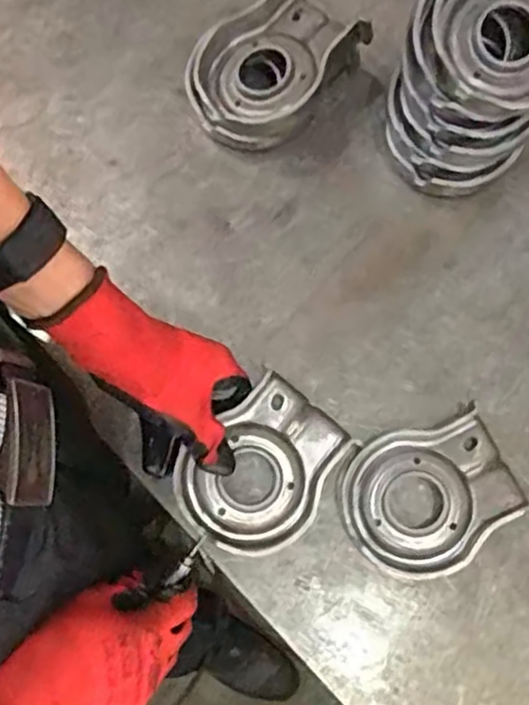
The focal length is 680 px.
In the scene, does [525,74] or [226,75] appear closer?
[525,74]

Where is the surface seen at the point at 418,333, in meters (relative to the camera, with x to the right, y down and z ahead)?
(0.119, -0.014, 0.537)

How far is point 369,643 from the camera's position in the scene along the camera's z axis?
468 millimetres

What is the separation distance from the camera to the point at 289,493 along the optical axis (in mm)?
488

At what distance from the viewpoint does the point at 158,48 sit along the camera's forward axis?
60.7 centimetres

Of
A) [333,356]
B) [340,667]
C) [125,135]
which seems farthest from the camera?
[125,135]

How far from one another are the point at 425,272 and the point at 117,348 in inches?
10.57

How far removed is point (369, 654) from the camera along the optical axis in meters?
0.466

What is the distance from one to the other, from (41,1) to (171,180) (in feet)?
0.663

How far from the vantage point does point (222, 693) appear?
113.1 cm

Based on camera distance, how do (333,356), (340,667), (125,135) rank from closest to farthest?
(340,667)
(333,356)
(125,135)

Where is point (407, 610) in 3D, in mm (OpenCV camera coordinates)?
(103, 186, 476)

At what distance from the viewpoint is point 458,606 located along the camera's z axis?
476 mm

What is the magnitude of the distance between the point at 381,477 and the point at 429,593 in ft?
0.299

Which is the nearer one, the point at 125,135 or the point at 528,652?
the point at 528,652

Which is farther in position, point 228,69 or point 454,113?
point 228,69

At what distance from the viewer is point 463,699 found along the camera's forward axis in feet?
1.500

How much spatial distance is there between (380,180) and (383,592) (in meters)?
0.326

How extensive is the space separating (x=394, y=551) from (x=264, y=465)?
0.113 metres

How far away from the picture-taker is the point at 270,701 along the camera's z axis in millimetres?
1130

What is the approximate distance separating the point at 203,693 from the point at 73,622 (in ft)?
2.742

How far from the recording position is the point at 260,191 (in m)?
0.573

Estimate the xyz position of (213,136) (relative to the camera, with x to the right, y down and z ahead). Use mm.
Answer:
(-42, -174, 588)
